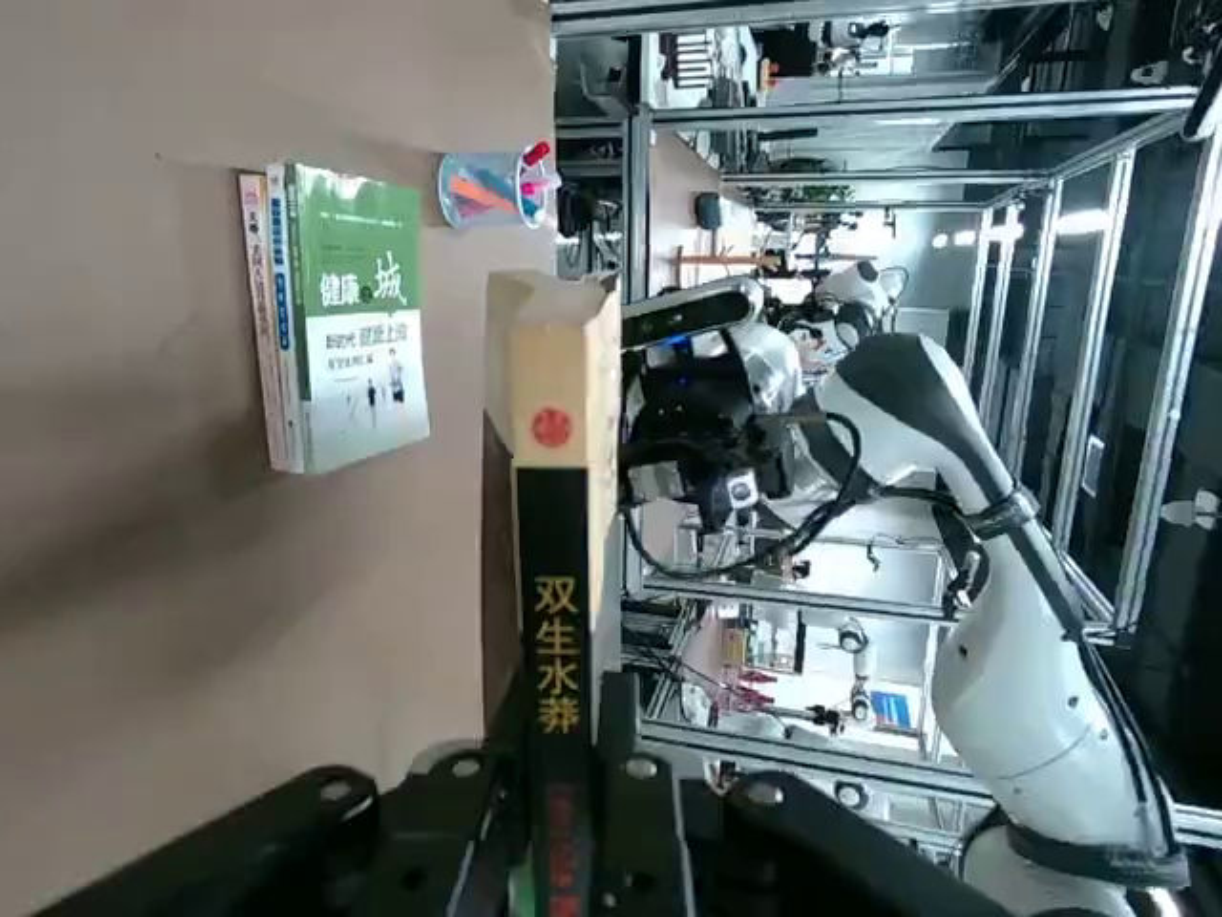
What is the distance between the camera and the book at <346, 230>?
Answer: 60.6 cm
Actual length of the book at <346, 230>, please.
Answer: 23.6 cm
